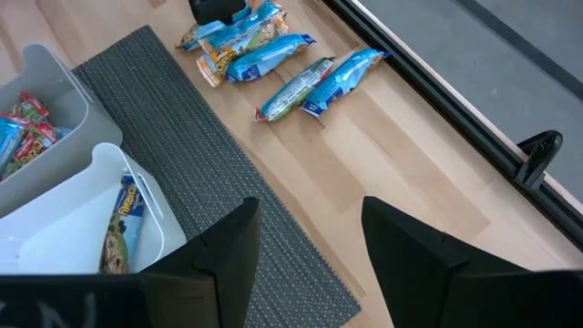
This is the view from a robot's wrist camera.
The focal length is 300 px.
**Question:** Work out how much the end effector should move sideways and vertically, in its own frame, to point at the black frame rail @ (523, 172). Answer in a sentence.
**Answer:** In the end effector's frame, pointing the fingers straight at the black frame rail @ (523, 172) calls for a shift of 24.8 cm to the right and 7.0 cm down.

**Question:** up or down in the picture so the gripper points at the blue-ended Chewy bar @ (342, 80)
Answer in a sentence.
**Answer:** For the fingers to point right at the blue-ended Chewy bar @ (342, 80), the wrist-cam view says move up.

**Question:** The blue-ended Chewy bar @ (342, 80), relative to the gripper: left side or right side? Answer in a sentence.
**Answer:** To center on the blue-ended Chewy bar @ (342, 80), the arm must translate right.

